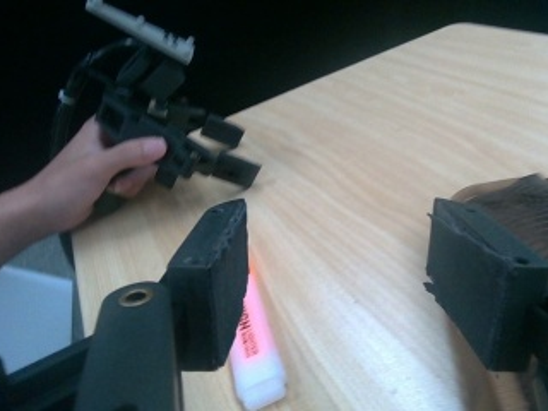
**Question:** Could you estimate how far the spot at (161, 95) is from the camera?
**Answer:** 30.2 centimeters

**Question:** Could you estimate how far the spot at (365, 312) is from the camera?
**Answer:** 21.3 centimeters

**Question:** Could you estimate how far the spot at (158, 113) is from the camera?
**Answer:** 30.7 centimeters

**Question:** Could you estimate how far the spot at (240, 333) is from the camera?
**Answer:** 21.0 centimeters

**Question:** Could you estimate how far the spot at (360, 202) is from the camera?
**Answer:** 28.8 centimeters

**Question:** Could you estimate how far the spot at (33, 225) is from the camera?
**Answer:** 30.7 centimeters

